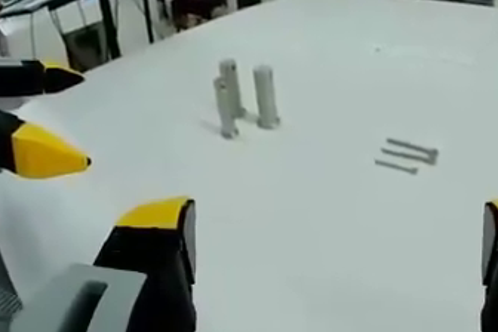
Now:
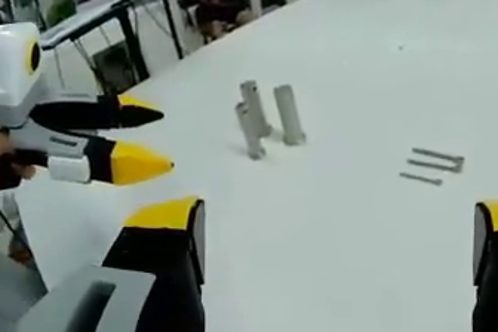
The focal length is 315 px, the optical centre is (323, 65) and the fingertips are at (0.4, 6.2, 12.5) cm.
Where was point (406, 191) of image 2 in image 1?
[382, 179]
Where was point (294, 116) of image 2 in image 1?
[270, 100]
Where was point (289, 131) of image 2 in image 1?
[264, 114]
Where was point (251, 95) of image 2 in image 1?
[229, 74]
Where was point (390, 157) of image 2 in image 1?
[365, 146]
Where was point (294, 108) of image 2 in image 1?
[271, 92]
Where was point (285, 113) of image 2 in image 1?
[262, 96]
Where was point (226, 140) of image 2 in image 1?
[199, 117]
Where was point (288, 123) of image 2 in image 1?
[264, 107]
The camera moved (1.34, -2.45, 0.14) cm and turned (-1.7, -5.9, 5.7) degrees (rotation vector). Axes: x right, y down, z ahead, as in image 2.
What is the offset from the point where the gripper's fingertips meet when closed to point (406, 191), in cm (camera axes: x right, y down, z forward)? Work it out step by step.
In image 1: (382, 179)
Lens distortion: too large to triangulate
Depth ≈ 24.3 cm
Right of the camera ≈ 7.0 cm
Down from the camera ≈ 10.5 cm
Offset = (right, down, depth) − fingertips = (7.0, 10.5, 24.3) − (0.4, 6.2, 12.5) = (6.6, 4.3, 11.8) cm
Would closing now pinch that exact spot? no
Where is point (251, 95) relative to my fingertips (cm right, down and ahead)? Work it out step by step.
In image 1: (229, 74)
Lens distortion: small
With the camera's turn undone = (229, 74) rotated by (1.7, 5.9, -5.7) degrees = (264, 72)
Parallax in y = 72 − 95 = -23 px
Pixels from centre = 72 − 65 = 7 px
Depth = (focal length × move down − pixels from centre × move ahead) / parallax = (315 × (-2.45) − 7 × 0.14) / (-23) = (-771.75 − 0.98) / (-23) = -772.73 / (-23) = 33.6 cm
Right of the camera ≈ -7.9 cm
Down from the camera ≈ 3.3 cm
Offset = (right, down, depth) − fingertips = (-7.9, 3.3, 33.6) − (0.4, 6.2, 12.5) = (-8.3, -2.9, 21.1) cm
Would closing now pinch that exact spot? no
